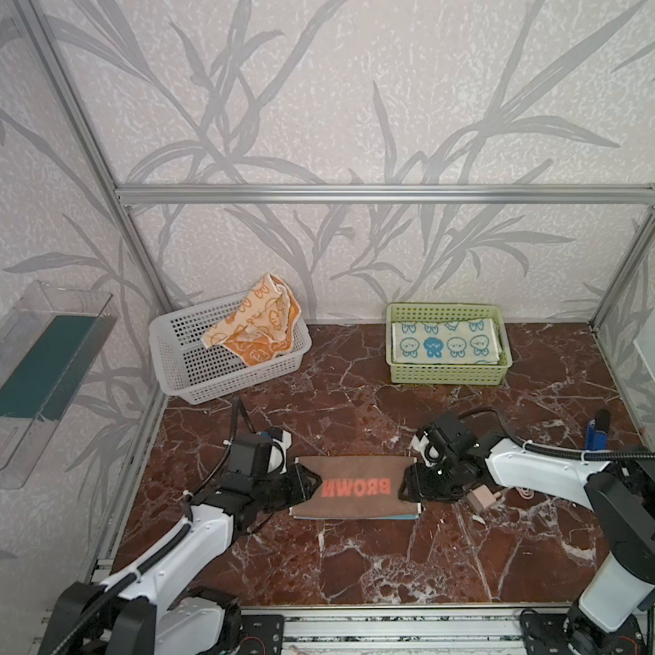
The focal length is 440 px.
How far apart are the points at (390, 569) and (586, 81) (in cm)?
98.6
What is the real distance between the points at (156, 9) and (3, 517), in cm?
86.5
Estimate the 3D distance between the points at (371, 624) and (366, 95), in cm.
97.4
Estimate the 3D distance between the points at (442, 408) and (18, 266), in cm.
87.1
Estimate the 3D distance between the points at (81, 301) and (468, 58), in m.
0.874
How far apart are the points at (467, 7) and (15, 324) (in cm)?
91.3
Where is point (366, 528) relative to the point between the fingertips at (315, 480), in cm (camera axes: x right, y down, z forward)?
10.1, 9.7, 0.7
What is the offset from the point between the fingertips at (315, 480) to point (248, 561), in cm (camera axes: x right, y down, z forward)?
-12.3, 14.6, -3.4
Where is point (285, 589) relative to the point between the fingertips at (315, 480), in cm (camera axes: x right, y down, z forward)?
-4.8, 18.3, -6.4
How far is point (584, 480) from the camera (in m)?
0.516
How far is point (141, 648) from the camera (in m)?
0.414
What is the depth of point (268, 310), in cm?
120.2
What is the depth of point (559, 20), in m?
0.753
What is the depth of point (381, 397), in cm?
109.3
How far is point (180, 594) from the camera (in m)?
0.512
